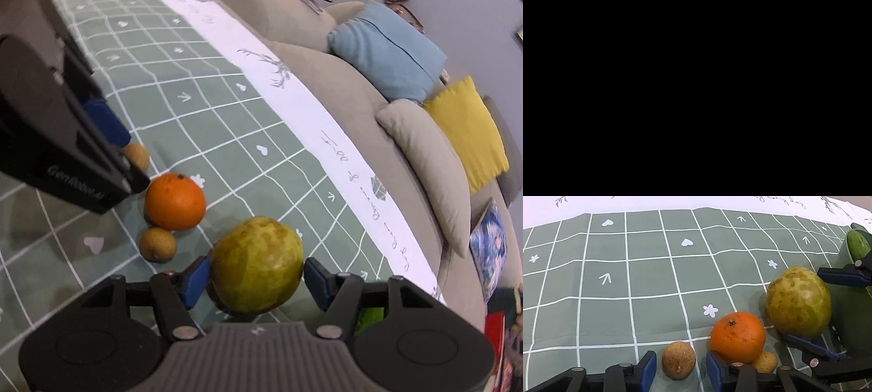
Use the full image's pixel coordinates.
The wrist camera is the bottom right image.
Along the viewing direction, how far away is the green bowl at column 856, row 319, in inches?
6.2

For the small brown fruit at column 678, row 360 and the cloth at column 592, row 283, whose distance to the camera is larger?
cloth

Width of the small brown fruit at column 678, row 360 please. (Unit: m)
0.026

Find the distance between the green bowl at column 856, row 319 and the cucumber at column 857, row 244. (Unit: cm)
8.2

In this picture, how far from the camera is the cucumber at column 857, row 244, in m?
0.169

